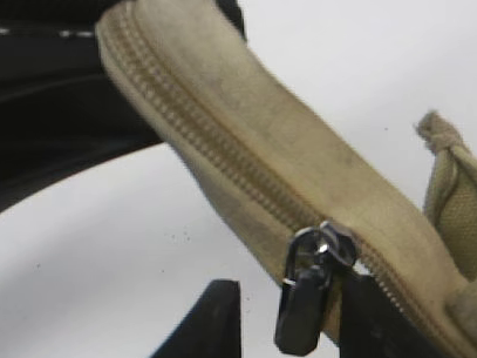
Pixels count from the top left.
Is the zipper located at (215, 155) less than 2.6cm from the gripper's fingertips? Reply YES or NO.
NO

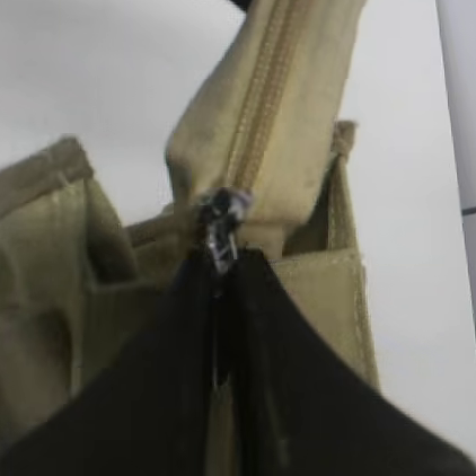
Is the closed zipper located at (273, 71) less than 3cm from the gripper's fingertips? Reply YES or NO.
NO

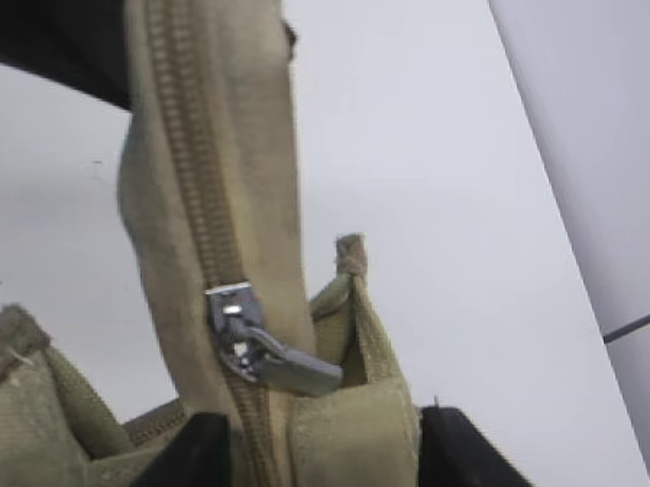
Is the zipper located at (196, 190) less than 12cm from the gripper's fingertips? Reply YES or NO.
YES

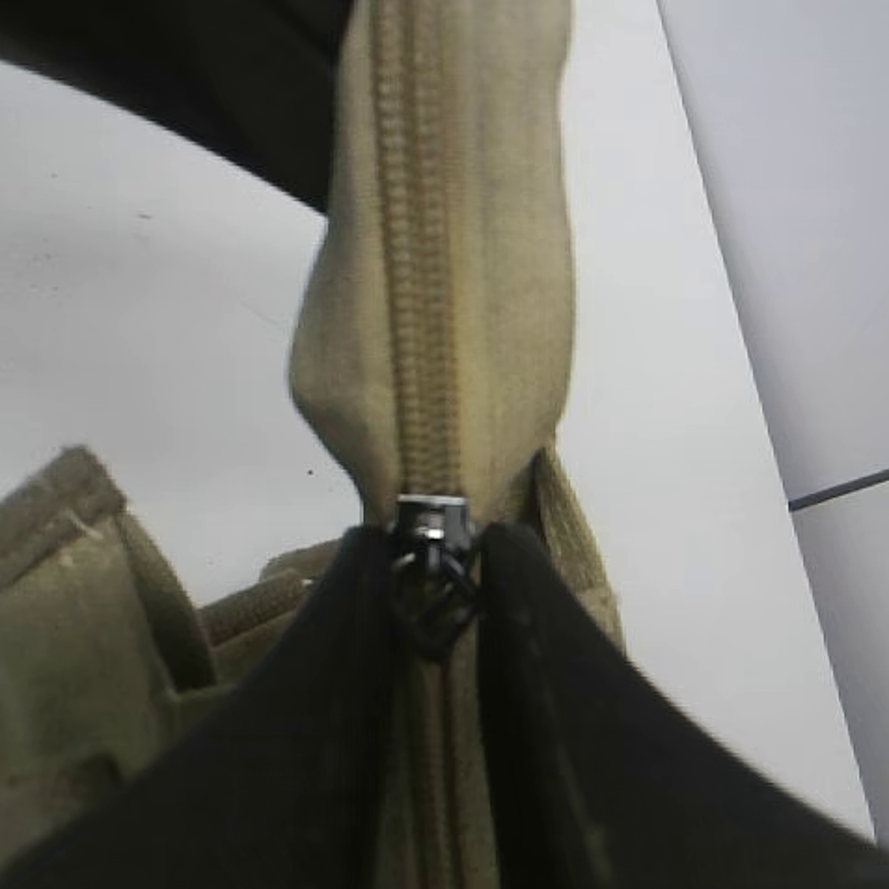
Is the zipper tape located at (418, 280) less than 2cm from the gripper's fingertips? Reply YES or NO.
NO

